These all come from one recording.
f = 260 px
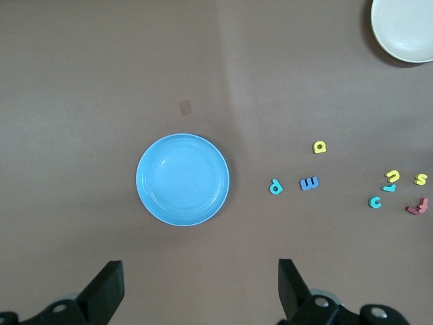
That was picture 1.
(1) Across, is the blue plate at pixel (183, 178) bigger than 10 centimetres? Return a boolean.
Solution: True
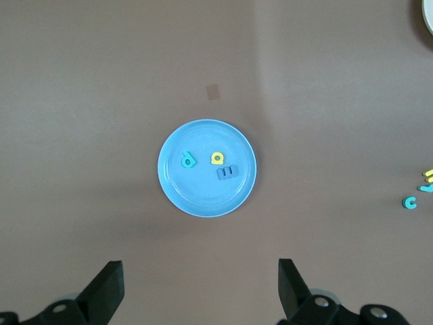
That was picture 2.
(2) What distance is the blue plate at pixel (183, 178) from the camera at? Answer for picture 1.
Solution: 57.2 centimetres.
